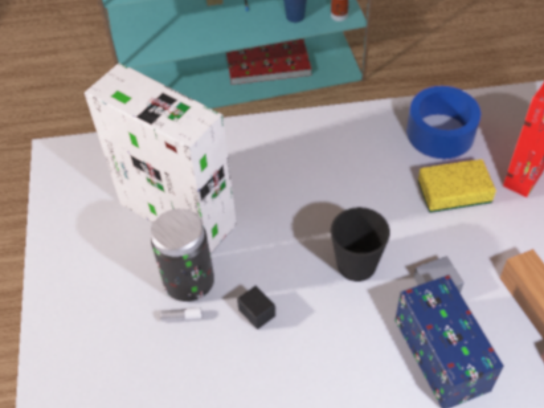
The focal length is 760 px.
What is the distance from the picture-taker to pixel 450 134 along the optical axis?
1.064 metres

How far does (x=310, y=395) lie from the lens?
2.909 ft

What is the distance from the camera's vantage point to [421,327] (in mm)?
855

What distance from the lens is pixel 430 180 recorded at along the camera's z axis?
103.9 centimetres

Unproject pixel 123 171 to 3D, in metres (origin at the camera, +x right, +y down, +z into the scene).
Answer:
(-0.189, -0.041, 0.987)

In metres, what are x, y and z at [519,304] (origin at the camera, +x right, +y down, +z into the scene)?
(0.312, 0.126, 0.945)

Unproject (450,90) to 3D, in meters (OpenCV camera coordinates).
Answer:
(0.262, -0.166, 1.116)

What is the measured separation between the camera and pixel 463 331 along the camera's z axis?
850mm

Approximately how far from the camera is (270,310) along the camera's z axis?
930mm

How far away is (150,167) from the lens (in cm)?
93.3

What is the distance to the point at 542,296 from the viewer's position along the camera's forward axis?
2.966ft

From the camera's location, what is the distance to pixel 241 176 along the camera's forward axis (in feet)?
3.582
